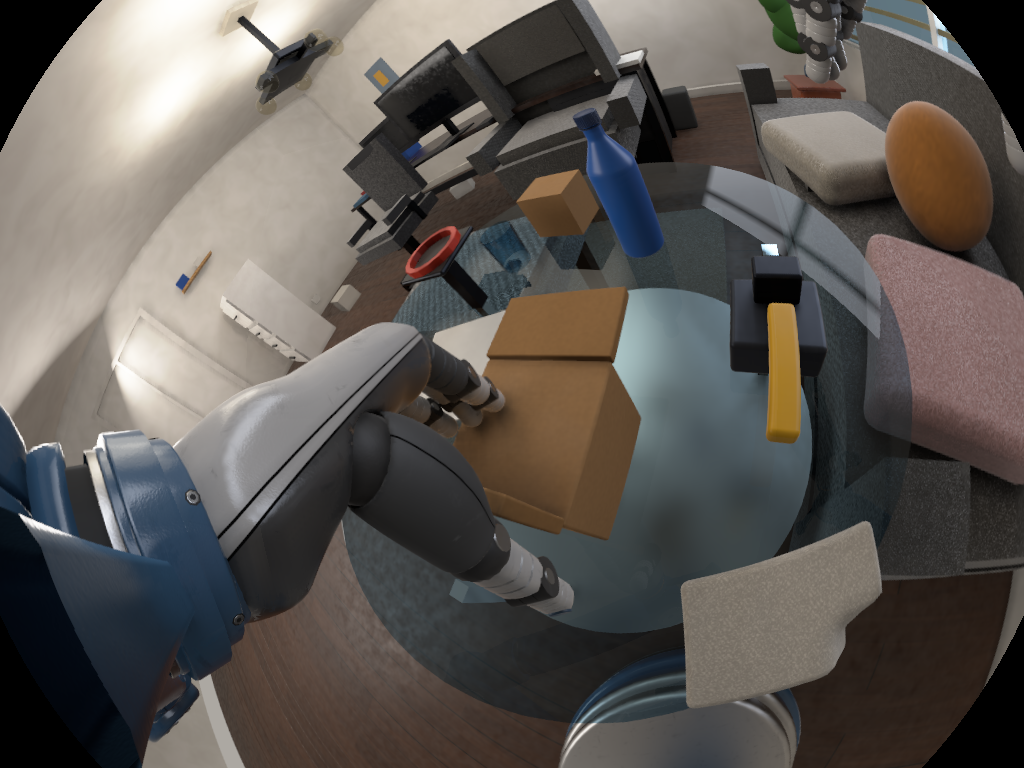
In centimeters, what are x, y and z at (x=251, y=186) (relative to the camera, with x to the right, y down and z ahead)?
(-345.7, -262.1, 300.3)

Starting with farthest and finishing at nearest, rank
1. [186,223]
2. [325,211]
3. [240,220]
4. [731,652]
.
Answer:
1. [325,211]
2. [240,220]
3. [186,223]
4. [731,652]

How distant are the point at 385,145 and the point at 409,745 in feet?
10.688

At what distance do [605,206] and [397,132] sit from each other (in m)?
2.831

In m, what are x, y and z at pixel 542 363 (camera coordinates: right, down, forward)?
(0.026, -0.018, 0.293)

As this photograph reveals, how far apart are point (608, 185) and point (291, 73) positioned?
2.514 meters

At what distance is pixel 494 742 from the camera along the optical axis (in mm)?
690

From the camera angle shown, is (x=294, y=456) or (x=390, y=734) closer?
(x=294, y=456)

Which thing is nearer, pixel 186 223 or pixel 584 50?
pixel 584 50

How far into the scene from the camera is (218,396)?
3085 mm

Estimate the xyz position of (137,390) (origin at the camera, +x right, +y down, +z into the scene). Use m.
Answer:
(-4.355, 0.076, 2.184)

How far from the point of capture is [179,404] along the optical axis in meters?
2.641

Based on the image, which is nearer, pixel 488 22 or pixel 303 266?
pixel 488 22

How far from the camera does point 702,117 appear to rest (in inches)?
72.29

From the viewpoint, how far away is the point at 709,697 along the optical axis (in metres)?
0.150

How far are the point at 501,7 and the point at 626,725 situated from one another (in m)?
4.670

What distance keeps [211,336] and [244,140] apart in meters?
2.743

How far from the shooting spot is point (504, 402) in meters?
0.284

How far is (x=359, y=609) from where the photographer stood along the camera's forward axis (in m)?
1.289

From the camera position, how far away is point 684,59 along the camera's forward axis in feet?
5.973

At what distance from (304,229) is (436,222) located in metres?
2.163

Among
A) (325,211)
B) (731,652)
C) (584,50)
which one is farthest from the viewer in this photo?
(325,211)

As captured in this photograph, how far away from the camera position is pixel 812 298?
0.229m
